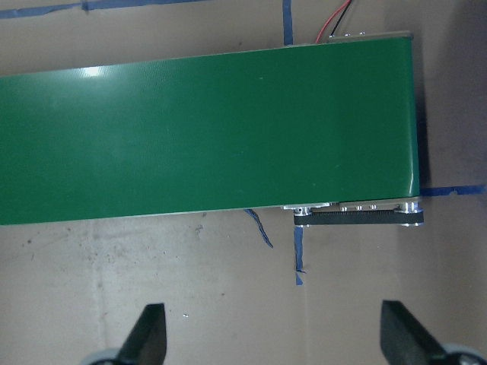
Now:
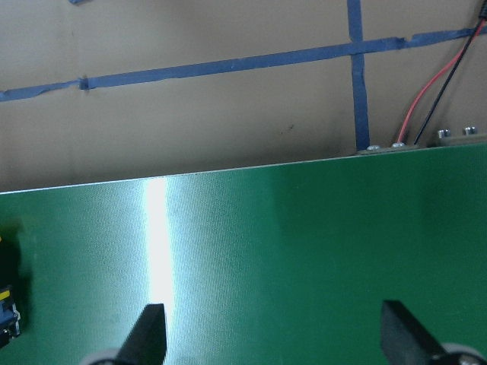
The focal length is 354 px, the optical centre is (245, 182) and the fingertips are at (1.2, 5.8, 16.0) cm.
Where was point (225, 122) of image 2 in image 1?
[194, 37]
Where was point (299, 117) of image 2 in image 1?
[246, 37]
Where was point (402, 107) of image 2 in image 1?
[315, 30]
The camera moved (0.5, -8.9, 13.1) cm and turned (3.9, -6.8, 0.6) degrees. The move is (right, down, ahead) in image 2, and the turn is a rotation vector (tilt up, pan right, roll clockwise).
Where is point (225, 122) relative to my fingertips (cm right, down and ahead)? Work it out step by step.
In image 1: (194, 37)
Lens distortion: small
Corrected for the turn = (194, 37) rotated by (-3.9, 6.8, -0.6) degrees = (236, 66)
Disparity in y = 66 - 122 = -56 px
Pixels from centre = 66 - 182 = -116 px
Depth = (focal length · move down - pixels from centre · move ahead) / disparity = (354 · (-8.9) - (-116) · 13.1) / (-56) = (-3150.6 - (-1519.6)) / (-56) = -1631 / (-56) = 29.1 cm
Right of the camera = (x - centre x) · depth / focal length = (225 - 245) · 29.1 / 354 = -1.6 cm
Down from the camera = (y - centre y) · depth / focal length = (122 - 182) · 29.1 / 354 = -4.9 cm
From the fingertips = (right, down, depth) - fingertips = (-1.6, -4.9, 29.1) - (1.2, 5.8, 16.0) = (-2.8, -10.7, 13.1) cm
Is that point where the fingertips would close? no
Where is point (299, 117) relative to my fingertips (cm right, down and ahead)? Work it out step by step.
In image 1: (246, 37)
Lens distortion: small
Corrected for the turn = (246, 37) rotated by (-3.9, 6.8, -0.6) degrees = (286, 63)
Disparity in y = 63 - 117 = -54 px
Pixels from centre = 63 - 182 = -119 px
Depth = (focal length · move down - pixels from centre · move ahead) / disparity = (354 · (-8.9) - (-119) · 13.1) / (-54) = (-3150.6 - (-1558.9)) / (-54) = -1591.7 / (-54) = 29.5 cm
Right of the camera = (x - centre x) · depth / focal length = (299 - 245) · 29.5 / 354 = 4.5 cm
Down from the camera = (y - centre y) · depth / focal length = (117 - 182) · 29.5 / 354 = -5.4 cm
From the fingertips = (right, down, depth) - fingertips = (4.5, -5.4, 29.5) - (1.2, 5.8, 16.0) = (3.3, -11.2, 13.5) cm
Is that point where the fingertips would close? no
